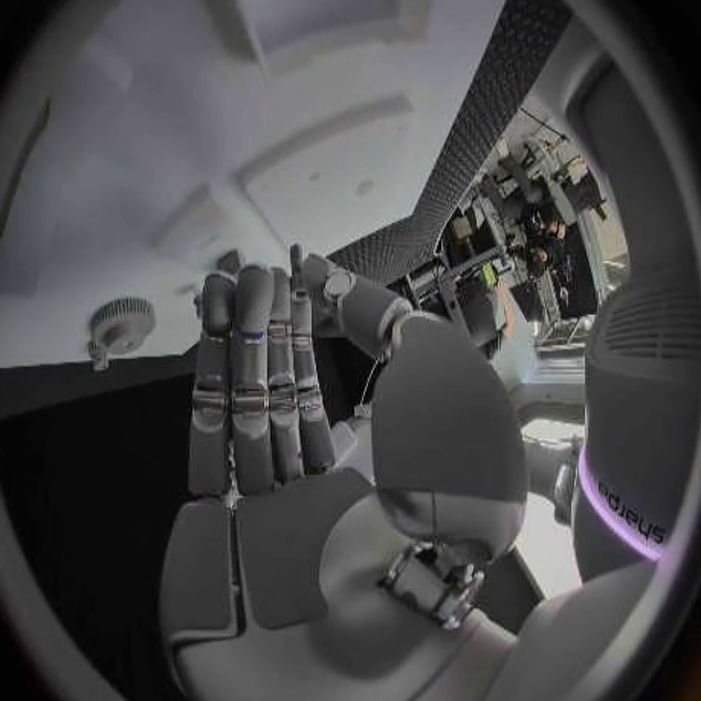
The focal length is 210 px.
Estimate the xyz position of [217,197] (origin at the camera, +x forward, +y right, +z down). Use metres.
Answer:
(0.091, -0.077, -0.072)

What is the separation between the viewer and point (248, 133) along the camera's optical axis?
0.070 meters

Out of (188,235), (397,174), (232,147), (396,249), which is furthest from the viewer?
(396,249)

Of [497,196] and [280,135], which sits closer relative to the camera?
[280,135]

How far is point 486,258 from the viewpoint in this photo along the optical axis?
1054mm

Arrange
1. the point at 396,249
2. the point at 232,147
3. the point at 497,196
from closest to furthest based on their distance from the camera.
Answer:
the point at 232,147 < the point at 396,249 < the point at 497,196

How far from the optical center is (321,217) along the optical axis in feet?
0.546

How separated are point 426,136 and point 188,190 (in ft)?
0.547

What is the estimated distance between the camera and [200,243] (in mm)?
112

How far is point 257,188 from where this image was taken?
0.338ft

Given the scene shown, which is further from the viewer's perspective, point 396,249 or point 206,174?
point 396,249

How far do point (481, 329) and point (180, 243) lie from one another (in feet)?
4.654

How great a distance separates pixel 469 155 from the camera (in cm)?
16.6

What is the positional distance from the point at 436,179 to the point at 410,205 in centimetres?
4.2

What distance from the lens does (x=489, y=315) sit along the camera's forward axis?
1.147 meters

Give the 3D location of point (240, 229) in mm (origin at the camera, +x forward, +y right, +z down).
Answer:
(126, -80, -71)

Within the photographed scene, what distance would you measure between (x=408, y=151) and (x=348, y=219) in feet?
0.262

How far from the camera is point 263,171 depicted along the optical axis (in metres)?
0.095

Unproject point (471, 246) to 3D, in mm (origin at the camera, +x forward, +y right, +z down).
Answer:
(1252, 866, -591)

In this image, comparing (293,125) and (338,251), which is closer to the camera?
(293,125)

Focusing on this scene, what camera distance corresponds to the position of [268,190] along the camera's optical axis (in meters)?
0.109

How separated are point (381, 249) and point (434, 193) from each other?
0.124m

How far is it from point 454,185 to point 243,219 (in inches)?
10.21
